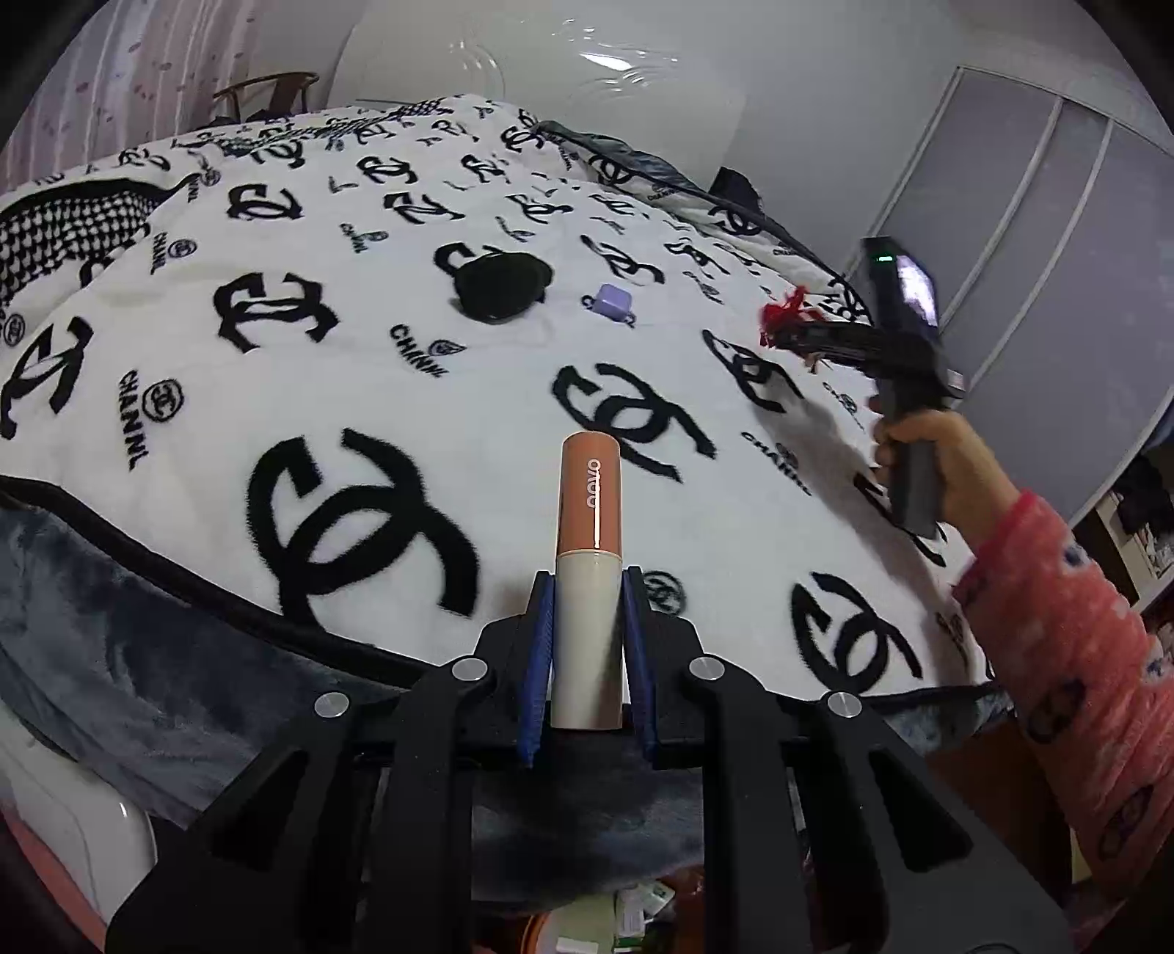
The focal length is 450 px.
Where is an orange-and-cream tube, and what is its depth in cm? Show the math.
Pixel: (589, 580)
Opposite edges: (555, 580), (621, 582)
Span in pixels = sqrt((621 - 555)^2 + (582 - 580)^2) = 66 px
Physical span: about 1.7 cm
Depth = focal length * physical span / span in pixels = 450 * 1.7 / 66 = 11.6 cm
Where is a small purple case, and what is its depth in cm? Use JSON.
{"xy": [613, 301], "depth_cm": 37.1}
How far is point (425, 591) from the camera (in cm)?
16.0
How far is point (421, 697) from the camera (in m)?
0.069
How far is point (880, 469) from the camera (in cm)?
28.2
